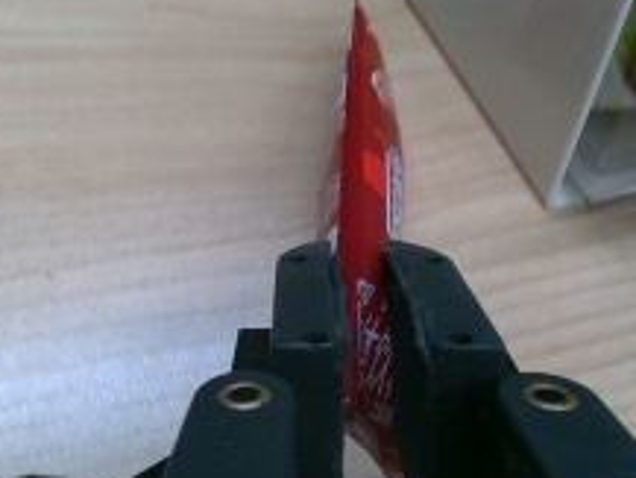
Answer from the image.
How much further from the camera does the point at (514,259) appear to be than the slim red sachet located at (367,218)?
Options: 10.8 centimetres | 6.1 centimetres | 19.3 centimetres | 34.5 centimetres
-> 6.1 centimetres
Is it the point at (115,388) or the point at (259,71) that's farther from the camera?
Options: the point at (115,388) | the point at (259,71)
-> the point at (259,71)
How far is the point at (446,186) from me, looking through this camera?
Options: 18.1 centimetres | 25.4 centimetres
-> 18.1 centimetres
Depth check: which is nearer the camera, the point at (631,353) or the point at (388,197)?
Options: the point at (388,197) | the point at (631,353)
-> the point at (388,197)
does the camera sit more than 31 centimetres from the point at (599,271)
Options: Yes | No
-> No
